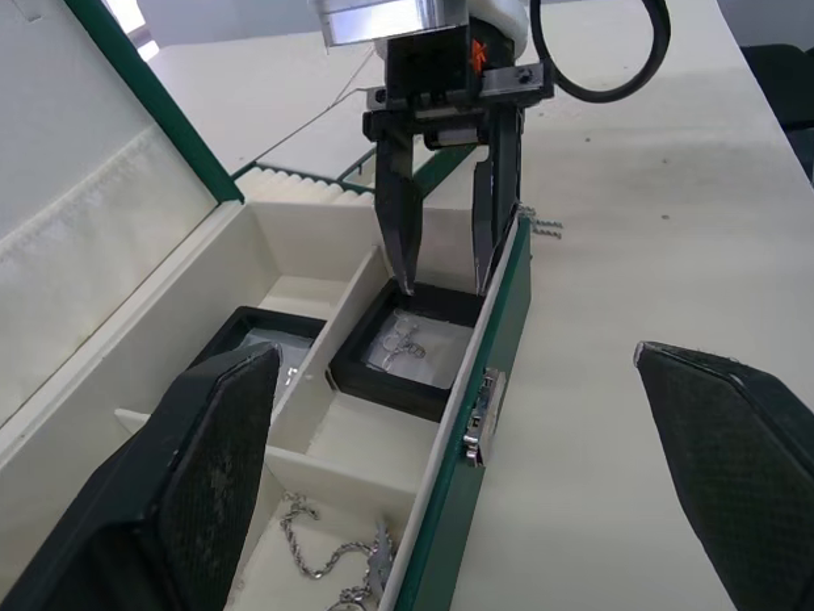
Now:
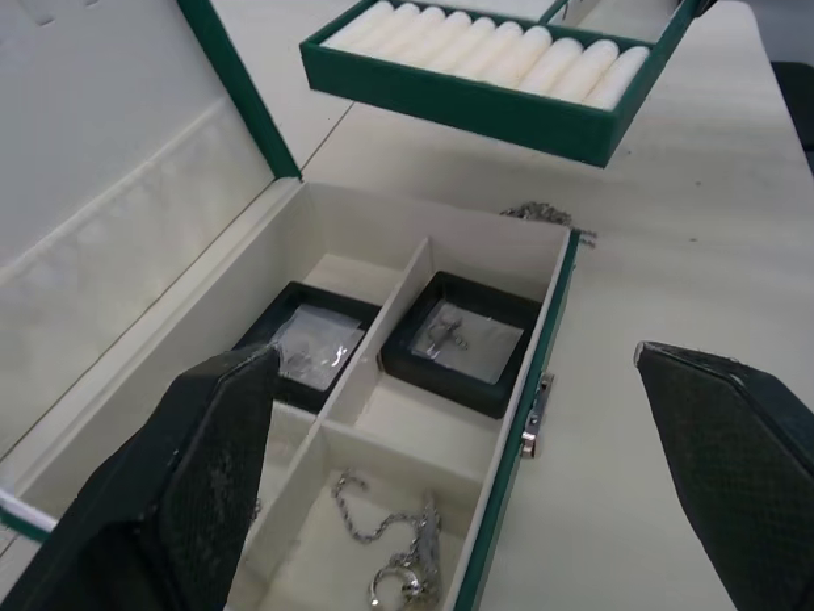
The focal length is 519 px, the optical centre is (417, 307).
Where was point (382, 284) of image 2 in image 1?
[331, 298]
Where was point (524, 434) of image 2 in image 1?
[466, 437]
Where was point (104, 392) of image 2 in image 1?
[23, 438]
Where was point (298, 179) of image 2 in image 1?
[240, 201]
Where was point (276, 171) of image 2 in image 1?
[217, 195]
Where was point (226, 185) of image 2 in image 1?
[161, 214]
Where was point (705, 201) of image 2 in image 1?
[673, 179]
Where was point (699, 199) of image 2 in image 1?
[666, 177]
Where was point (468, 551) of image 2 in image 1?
[397, 575]
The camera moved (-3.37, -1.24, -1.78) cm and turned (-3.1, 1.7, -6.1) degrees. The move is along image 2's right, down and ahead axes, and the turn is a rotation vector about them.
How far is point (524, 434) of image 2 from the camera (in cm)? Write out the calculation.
Same point in image 1: (466, 437)
Lens distortion: small
Without the rotation = (466, 437) rotated by (3.1, -1.7, 6.1) degrees = (438, 411)
Parallax in x = 438 − 524 = -86 px
Pixels from centre = 438 − 417 = 21 px
Depth = (focal length × move right − pixels from centre × move ahead) / parallax = (519 × (-3.37) − 21 × (-1.78)) / (-86) = (-1749.03 − (-37.38)) / (-86) = -1711.65 / (-86) = 19.9 cm
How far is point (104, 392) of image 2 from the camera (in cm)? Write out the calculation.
Same point in image 1: (23, 438)
Lens distortion: small
Without the rotation = (23, 438) rotated by (3.1, -1.7, 6.1) degrees = (-8, 368)
Parallax in x = -8 − 104 = -112 px
Pixels from centre = -8 − 417 = -425 px
Depth = (focal length × move right − pixels from centre × move ahead) / parallax = (519 × (-3.37) − (-425) × (-1.78)) / (-112) = (-1749.03 − 756.5) / (-112) = -2505.53 / (-112) = 22.4 cm
